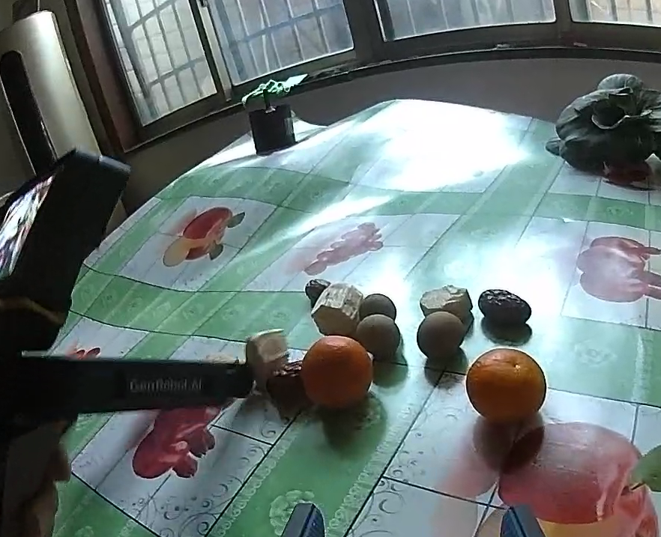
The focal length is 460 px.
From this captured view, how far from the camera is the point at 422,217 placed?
1.328 ft

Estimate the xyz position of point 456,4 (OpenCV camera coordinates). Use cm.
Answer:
(35.8, -91.2, 132.8)

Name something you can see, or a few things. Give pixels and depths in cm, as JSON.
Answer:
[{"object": "phone", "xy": [42, 236], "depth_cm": 14.0}, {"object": "small orange", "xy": [506, 386], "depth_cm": 17.0}]

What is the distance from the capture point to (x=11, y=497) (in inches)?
5.20

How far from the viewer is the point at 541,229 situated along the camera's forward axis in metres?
0.331

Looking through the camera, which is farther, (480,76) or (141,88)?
(141,88)

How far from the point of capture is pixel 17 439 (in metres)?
0.125

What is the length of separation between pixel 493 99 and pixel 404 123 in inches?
30.96

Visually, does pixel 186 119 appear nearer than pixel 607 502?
No

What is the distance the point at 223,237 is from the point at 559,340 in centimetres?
35.7

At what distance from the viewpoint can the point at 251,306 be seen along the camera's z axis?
0.349 meters

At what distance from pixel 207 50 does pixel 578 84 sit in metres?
1.348

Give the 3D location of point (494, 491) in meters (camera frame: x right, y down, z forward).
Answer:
(0.062, 0.083, 0.152)

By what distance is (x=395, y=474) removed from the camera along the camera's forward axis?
0.174m

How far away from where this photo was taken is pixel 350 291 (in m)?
0.276

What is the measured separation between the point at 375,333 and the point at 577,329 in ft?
0.356

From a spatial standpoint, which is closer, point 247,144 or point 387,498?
point 387,498

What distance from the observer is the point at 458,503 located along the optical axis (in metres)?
0.152
